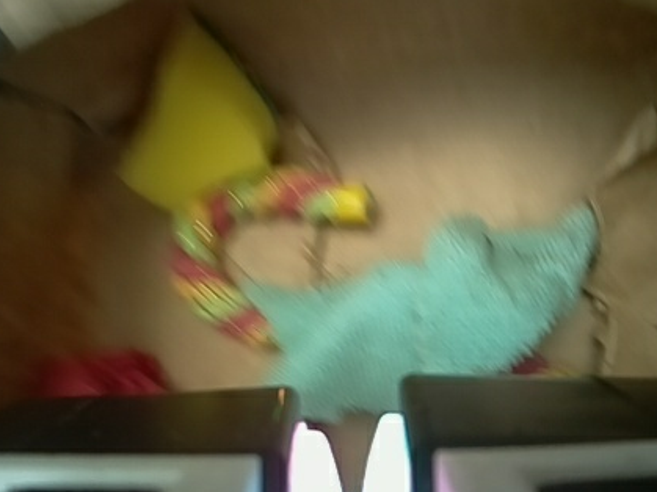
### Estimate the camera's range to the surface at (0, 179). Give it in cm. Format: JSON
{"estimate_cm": 17.1}

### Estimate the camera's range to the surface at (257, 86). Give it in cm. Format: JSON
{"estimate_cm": 18.6}

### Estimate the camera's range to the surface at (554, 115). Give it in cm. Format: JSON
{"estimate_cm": 18.0}

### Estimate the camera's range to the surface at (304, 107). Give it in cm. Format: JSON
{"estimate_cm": 19.2}

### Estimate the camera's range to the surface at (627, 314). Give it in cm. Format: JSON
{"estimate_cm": 16.8}

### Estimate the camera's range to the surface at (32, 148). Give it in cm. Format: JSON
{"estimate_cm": 18.0}

